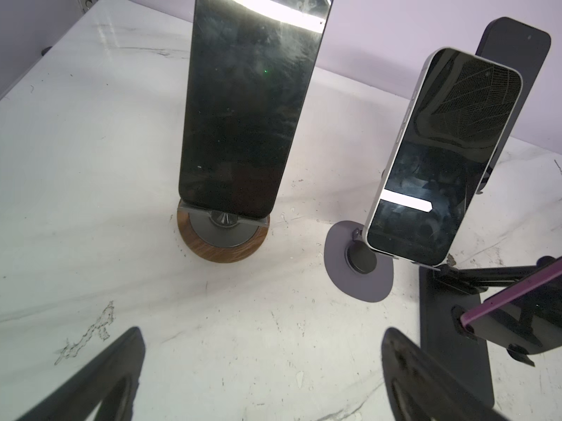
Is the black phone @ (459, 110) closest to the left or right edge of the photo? right
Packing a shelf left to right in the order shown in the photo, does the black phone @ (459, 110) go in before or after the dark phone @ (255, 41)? after
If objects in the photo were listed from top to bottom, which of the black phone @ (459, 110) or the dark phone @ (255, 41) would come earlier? the dark phone
